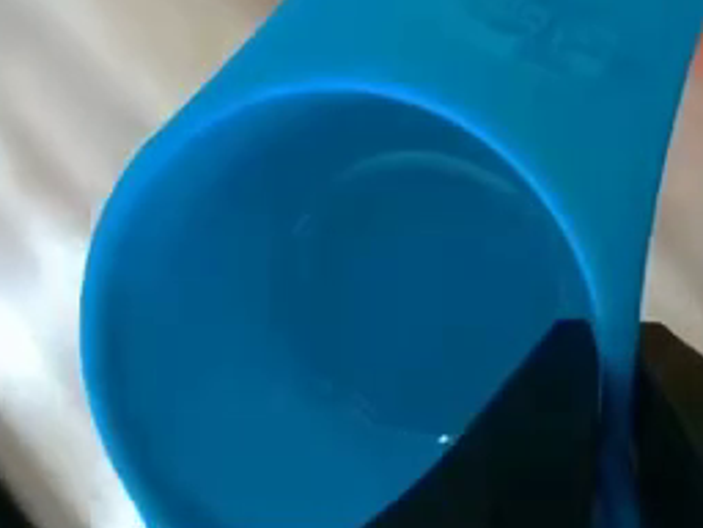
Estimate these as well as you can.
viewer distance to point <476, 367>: 12.4 cm.
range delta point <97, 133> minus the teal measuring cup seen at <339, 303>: 24.0 cm.
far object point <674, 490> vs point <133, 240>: Point <133, 240>.
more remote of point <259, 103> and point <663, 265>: Point <663, 265>.
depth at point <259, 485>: 11.9 cm.
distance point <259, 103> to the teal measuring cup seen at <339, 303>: 3.7 cm.
